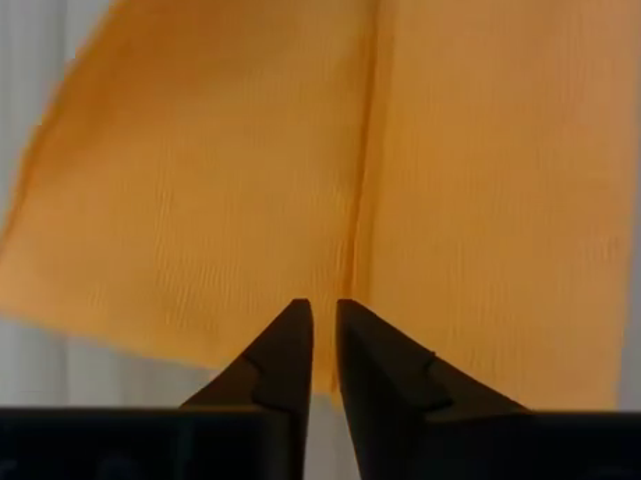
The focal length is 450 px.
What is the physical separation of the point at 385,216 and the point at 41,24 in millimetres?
167

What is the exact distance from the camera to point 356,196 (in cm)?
16.0

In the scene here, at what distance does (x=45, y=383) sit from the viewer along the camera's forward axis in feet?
0.557

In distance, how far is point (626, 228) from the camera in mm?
153

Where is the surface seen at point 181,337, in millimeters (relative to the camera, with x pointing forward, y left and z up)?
(160, 50, -35)

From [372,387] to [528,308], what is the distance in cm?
9.4

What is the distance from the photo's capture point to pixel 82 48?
181mm

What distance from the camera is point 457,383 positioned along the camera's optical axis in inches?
2.62

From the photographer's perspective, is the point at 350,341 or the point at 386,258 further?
the point at 386,258

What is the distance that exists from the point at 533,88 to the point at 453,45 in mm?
30

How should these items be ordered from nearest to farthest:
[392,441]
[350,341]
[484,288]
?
1. [392,441]
2. [350,341]
3. [484,288]

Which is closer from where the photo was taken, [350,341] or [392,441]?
[392,441]

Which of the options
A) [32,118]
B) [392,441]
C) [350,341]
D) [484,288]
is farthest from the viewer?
[32,118]

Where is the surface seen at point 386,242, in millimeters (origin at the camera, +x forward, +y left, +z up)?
(155, -22, -1)

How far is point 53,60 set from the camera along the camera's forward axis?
182mm

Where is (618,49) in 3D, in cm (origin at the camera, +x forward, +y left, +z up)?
(15.7, -9.9, 6.4)

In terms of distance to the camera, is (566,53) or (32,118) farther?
(32,118)

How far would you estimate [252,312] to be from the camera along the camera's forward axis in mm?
159

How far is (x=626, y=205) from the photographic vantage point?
0.153 m

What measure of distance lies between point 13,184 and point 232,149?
0.097 meters

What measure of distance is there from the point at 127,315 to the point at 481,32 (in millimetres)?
160

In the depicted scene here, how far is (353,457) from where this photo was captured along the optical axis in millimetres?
155

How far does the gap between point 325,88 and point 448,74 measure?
0.043 metres
